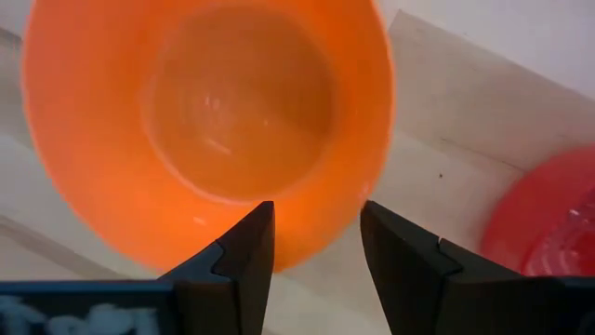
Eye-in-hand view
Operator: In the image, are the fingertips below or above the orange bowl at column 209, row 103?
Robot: Below.
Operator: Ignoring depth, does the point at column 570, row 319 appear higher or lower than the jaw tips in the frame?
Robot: Lower.
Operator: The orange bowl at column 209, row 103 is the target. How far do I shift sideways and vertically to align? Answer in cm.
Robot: Left 5.0 centimeters, up 3.3 centimeters.
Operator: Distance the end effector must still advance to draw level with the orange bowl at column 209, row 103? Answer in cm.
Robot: About 4.4 centimeters.
